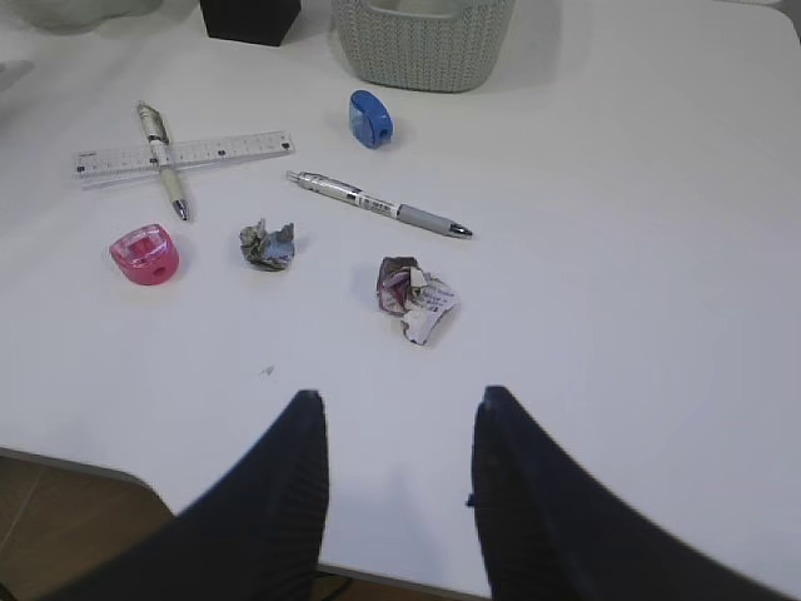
the pen at (316,182) depth along approach from fingertips - 35 centimetres
the small paper wad at (413,294) depth along approach from fingertips - 25 centimetres
the pink pencil sharpener depth along approach from fingertips - 28 centimetres
sideways move to the pink pencil sharpener - left by 16 centimetres
lateral correction for the pen at (316,182) - left by 5 centimetres
